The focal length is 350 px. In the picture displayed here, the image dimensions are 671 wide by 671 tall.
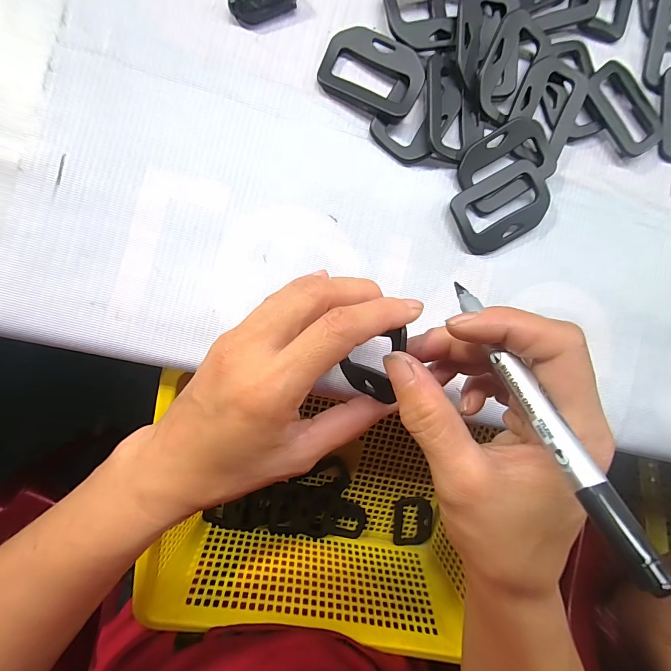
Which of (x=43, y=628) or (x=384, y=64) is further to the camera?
(x=384, y=64)

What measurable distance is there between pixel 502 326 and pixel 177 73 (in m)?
0.23

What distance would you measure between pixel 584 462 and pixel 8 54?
0.33 metres

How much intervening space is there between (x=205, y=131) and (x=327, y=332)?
0.511ft

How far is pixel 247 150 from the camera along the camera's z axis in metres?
0.21

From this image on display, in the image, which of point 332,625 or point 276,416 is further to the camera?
point 332,625

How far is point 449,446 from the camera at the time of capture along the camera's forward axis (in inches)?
5.28

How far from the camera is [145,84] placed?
0.663 feet

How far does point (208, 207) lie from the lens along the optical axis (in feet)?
0.68

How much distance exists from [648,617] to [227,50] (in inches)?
24.89

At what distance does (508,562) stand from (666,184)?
0.27m

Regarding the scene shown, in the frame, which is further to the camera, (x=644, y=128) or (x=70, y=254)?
(x=644, y=128)

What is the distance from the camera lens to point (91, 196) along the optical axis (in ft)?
0.65

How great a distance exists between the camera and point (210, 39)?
206 mm

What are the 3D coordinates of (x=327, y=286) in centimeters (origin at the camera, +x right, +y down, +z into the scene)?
(-0.3, -2.0, 14.8)

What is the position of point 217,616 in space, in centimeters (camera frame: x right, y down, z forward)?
(-10.0, 23.8, 29.9)

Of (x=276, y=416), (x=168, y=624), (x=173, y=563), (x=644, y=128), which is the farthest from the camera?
(x=173, y=563)

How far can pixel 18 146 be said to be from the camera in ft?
0.63

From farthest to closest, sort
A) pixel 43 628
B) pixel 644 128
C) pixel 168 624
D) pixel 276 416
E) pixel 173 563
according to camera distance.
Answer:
pixel 173 563, pixel 168 624, pixel 644 128, pixel 43 628, pixel 276 416

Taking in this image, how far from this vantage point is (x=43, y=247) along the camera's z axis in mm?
194

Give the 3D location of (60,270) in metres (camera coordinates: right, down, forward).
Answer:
(-0.151, -0.035, 0.193)

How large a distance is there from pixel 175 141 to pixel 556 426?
236 millimetres

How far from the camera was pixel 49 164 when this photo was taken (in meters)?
0.20
